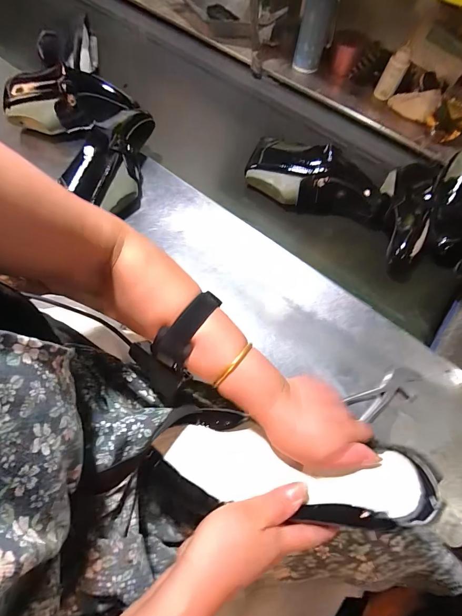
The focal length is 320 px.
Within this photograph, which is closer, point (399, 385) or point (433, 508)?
point (433, 508)

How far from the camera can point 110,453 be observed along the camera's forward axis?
293mm

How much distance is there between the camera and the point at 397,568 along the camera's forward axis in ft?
1.189

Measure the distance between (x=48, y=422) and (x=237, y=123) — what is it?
1.129 m

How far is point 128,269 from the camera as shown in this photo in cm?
28.9

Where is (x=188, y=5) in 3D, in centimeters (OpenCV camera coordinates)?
(-13.3, -94.0, 100.0)

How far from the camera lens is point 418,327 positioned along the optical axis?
58.0 centimetres

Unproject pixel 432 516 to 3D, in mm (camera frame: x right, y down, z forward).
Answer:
(176, 182, 281)

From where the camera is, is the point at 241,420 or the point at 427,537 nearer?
the point at 241,420

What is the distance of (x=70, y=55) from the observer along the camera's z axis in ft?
2.455

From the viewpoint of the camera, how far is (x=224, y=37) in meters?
0.908

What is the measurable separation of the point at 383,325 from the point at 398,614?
2.932 feet

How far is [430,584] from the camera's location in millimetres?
421

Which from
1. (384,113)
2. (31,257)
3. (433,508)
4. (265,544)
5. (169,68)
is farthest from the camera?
(169,68)

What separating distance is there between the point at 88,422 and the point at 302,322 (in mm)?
358

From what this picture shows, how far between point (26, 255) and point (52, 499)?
6.29 inches

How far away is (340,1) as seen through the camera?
30.84 inches

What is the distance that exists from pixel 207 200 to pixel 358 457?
0.494m

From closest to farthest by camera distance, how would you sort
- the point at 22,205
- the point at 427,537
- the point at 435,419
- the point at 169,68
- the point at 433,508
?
the point at 22,205 < the point at 433,508 < the point at 427,537 < the point at 435,419 < the point at 169,68

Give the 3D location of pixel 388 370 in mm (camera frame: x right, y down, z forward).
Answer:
(238, 95, 488)

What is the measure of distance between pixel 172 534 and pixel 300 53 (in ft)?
3.637

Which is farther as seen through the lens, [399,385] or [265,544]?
[399,385]

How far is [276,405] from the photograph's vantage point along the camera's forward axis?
0.951ft
